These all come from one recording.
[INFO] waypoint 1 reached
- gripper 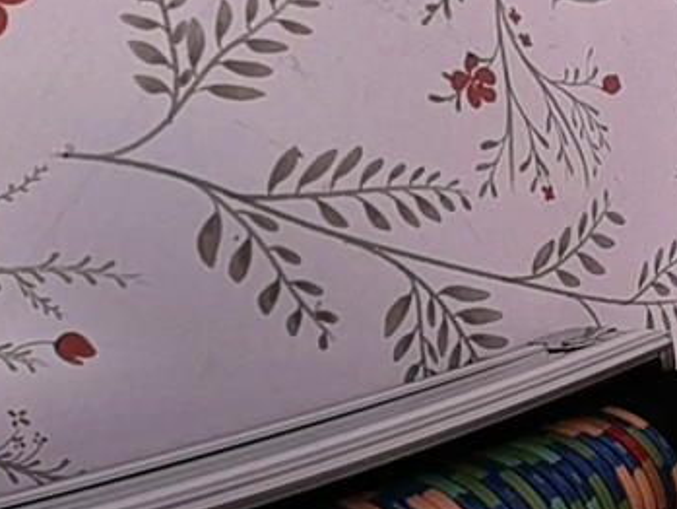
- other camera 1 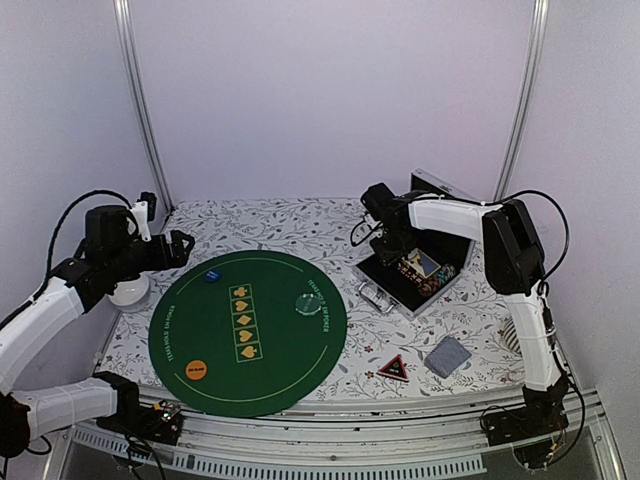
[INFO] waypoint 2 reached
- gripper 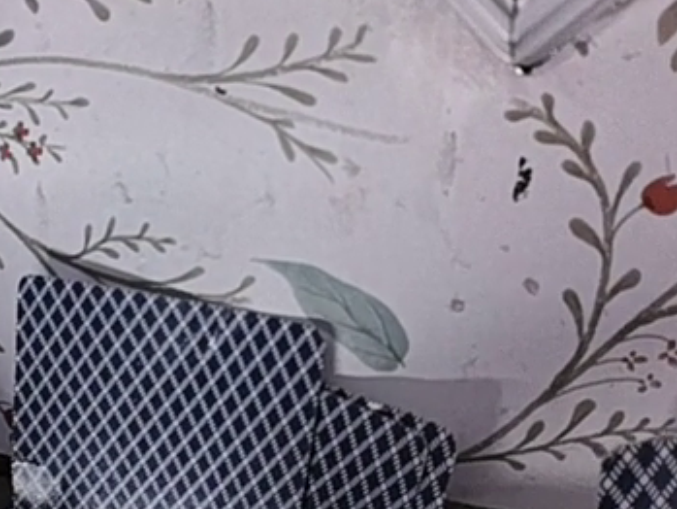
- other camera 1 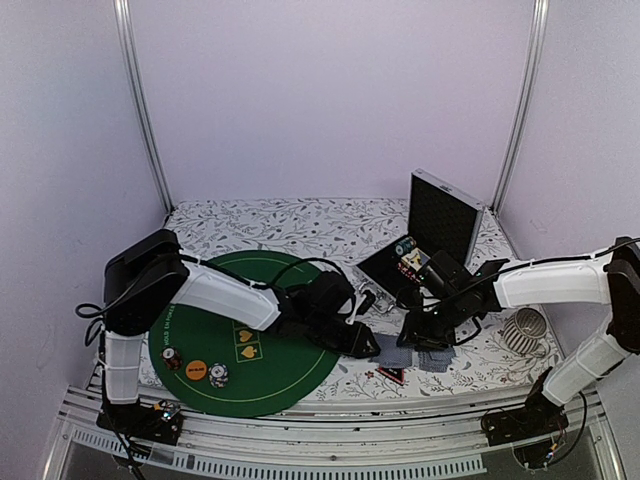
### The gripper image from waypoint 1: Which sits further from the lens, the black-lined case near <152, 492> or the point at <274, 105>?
point at <274, 105>

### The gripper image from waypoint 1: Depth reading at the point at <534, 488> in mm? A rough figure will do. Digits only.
107

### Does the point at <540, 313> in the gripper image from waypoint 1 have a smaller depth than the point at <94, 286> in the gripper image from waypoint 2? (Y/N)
N

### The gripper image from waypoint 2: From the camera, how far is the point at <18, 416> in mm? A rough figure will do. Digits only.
120

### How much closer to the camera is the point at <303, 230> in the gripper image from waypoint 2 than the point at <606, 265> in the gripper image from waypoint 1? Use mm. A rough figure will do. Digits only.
64

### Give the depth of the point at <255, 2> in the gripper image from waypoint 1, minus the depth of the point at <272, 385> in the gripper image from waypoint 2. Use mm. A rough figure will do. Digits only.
23

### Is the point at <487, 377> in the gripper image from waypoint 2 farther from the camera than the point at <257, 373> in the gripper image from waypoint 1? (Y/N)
N

